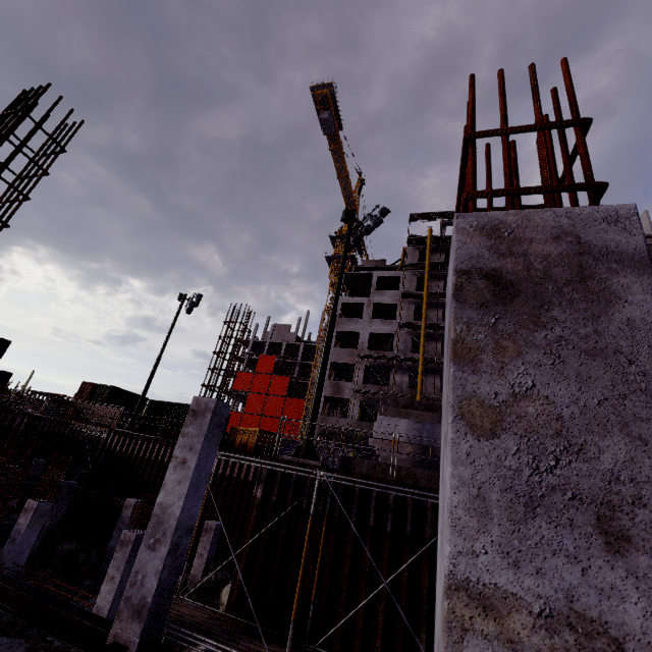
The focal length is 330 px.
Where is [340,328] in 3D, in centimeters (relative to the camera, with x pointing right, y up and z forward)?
(179, -31, 3944)

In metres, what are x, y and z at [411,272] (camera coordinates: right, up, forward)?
(10.54, 6.63, 40.41)

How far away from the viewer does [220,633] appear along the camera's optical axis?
795cm

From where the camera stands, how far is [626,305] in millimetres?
1021

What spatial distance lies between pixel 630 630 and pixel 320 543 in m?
10.2

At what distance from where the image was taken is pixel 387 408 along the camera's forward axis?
46.0 feet

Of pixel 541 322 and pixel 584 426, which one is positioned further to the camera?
pixel 541 322

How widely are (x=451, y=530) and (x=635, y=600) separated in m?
0.39

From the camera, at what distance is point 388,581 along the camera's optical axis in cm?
832

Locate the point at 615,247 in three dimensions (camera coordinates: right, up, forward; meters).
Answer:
(0.99, 0.27, 1.11)

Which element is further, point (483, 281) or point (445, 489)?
point (483, 281)

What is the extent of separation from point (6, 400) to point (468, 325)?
41.8 meters

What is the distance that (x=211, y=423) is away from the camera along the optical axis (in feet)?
22.5

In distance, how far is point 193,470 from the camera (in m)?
6.42

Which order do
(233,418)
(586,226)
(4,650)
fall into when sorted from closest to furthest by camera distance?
(586,226) < (4,650) < (233,418)

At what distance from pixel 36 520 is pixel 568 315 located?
60.5 feet

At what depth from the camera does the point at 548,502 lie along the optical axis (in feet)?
2.80

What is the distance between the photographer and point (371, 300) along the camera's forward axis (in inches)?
1580

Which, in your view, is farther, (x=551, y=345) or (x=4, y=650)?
(x=4, y=650)

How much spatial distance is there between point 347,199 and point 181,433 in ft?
201

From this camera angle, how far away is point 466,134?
1.60 meters

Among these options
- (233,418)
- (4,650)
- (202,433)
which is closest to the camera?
(202,433)

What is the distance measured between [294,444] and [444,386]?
31.2 m
